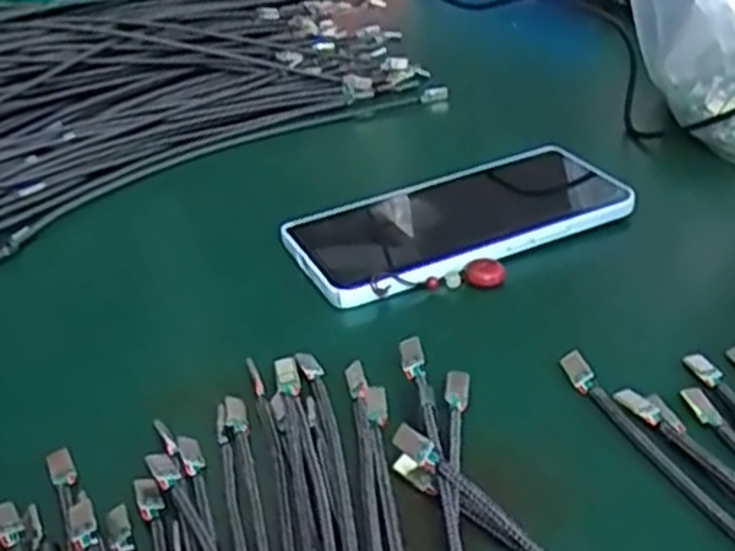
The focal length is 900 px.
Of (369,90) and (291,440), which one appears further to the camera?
(369,90)

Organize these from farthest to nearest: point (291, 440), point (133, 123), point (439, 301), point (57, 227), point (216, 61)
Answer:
point (216, 61) > point (133, 123) > point (57, 227) > point (439, 301) > point (291, 440)

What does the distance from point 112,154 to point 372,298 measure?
9.54 inches

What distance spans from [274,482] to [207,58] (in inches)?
16.66

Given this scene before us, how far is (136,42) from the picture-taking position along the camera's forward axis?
63.3 centimetres

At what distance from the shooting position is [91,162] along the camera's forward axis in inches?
22.06

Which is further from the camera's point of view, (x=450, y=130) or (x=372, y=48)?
(x=372, y=48)

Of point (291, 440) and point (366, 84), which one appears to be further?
point (366, 84)

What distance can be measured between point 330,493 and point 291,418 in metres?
0.043

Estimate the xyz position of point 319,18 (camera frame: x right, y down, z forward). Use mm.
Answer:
(-36, -194, 675)

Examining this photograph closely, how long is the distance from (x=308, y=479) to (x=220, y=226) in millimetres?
263

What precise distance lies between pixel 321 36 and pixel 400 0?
73 mm

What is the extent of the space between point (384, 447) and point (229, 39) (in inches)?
16.99

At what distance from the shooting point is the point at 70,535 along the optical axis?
0.287 meters

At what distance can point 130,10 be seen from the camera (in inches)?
25.29

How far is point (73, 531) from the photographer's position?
288 millimetres

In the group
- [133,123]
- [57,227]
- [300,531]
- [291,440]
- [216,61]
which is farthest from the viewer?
[216,61]

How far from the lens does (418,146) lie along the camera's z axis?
590 millimetres

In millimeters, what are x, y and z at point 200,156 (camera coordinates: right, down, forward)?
(-109, -77, 584)

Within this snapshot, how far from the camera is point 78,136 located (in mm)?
576

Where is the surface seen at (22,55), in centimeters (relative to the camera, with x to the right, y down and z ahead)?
(-23.8, -15.2, 62.0)

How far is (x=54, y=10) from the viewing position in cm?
62.4

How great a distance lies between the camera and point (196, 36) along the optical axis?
0.657 metres
